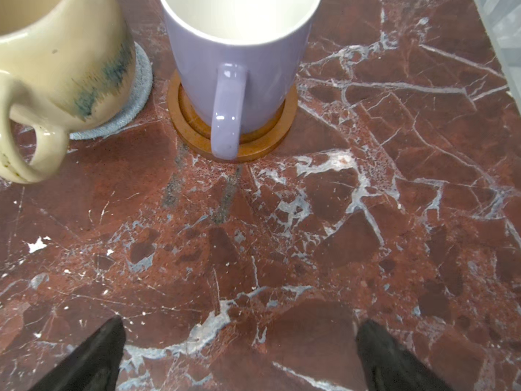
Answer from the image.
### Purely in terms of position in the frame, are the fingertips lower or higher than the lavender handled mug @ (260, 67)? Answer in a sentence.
The fingertips are lower in the frame.

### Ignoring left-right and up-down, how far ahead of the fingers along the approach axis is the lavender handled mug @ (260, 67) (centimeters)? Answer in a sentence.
Along the gripper's pointing direction, the lavender handled mug @ (260, 67) lies ahead of the fingertips by 8.0 centimeters.

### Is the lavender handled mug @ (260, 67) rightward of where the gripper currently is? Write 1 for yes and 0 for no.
1

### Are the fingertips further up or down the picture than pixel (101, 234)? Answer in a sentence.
The fingertips are further down in the picture.

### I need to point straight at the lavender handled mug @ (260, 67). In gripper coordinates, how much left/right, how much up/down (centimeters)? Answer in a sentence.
To center the lavender handled mug @ (260, 67) on the tool axis, the gripper moves 1.4 centimeters right and 8.2 centimeters up.

